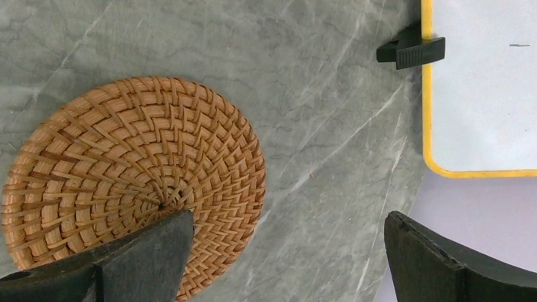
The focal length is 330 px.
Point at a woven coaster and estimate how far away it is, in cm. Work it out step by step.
Position in the image: (143, 152)
Edge pixels: (17, 157), (261, 206)
Size in pixels = √((261 - 17)² + (206 - 157)²) = 249 px
Real size ≈ 10.0 cm
Depth = focal length × real size / size in pixels = 330 × 10.0 / 249 = 13.3 cm
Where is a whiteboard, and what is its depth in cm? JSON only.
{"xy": [521, 88], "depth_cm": 21.8}
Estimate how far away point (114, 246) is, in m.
0.100
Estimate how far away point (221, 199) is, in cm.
15.7
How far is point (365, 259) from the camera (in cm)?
28.9
